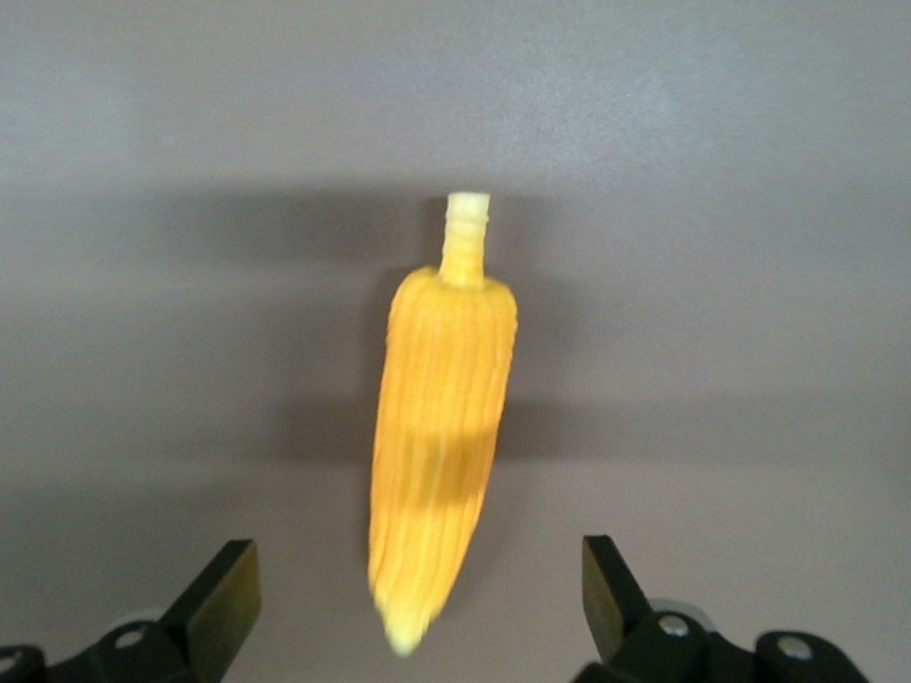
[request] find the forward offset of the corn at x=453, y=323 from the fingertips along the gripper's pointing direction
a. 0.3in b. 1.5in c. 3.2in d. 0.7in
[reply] b.
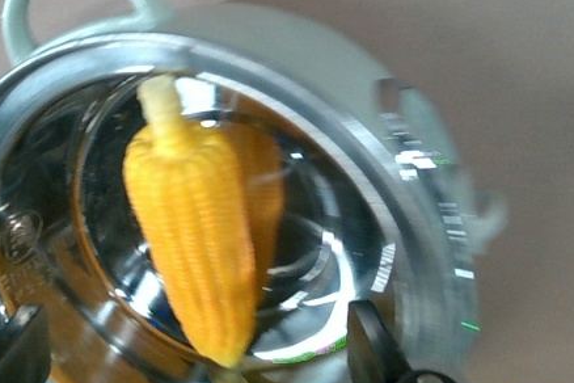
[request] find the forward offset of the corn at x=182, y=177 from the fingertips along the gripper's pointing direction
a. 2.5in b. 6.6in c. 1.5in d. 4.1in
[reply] a.
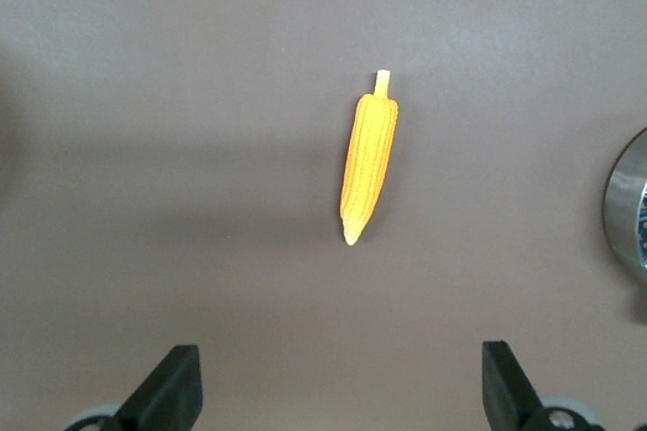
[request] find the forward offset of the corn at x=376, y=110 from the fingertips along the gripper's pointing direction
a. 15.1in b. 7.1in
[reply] a.
